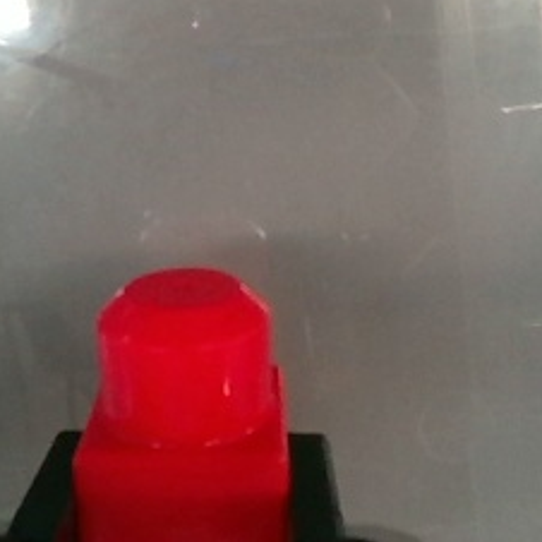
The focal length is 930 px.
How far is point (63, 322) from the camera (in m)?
0.174
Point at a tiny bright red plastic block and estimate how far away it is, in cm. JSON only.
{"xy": [183, 444], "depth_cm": 13.5}
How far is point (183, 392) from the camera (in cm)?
13.3
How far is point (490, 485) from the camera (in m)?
0.177
